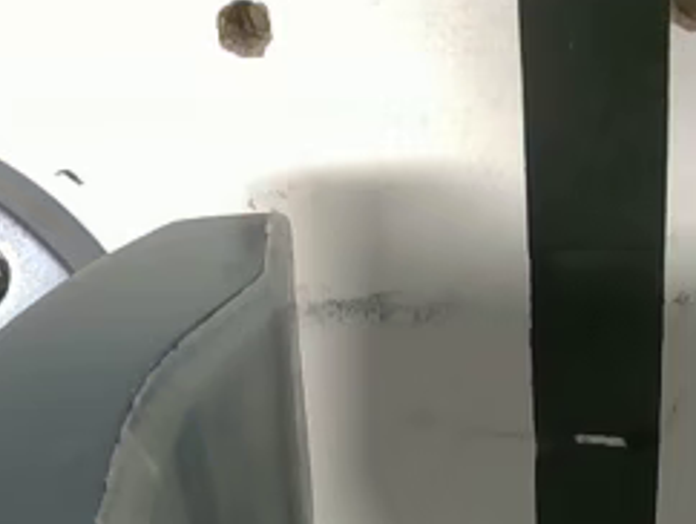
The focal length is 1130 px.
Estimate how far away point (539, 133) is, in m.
0.163
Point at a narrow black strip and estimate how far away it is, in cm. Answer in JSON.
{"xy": [596, 300], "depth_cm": 17.3}
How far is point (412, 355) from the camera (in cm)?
18.7
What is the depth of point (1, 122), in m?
0.188
